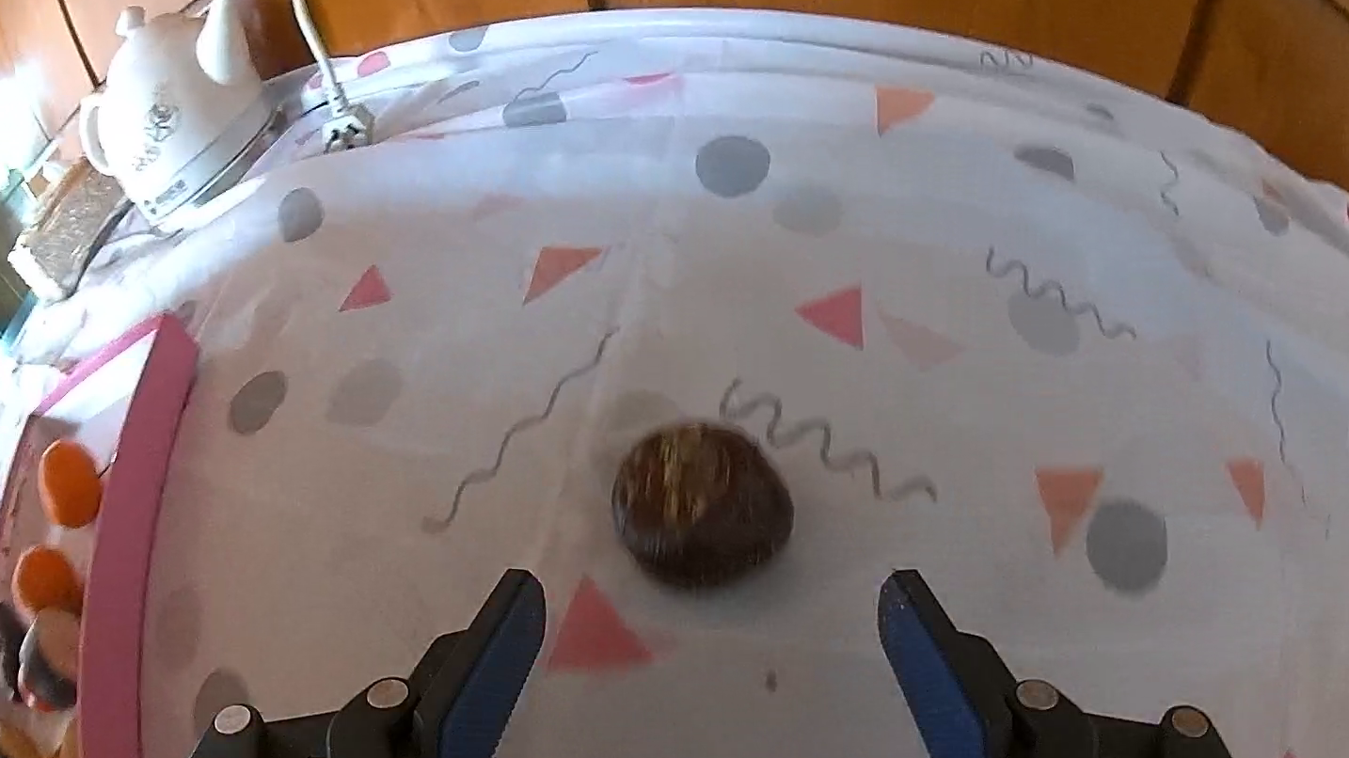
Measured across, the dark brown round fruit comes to 4 cm.
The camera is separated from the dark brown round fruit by 13 cm.
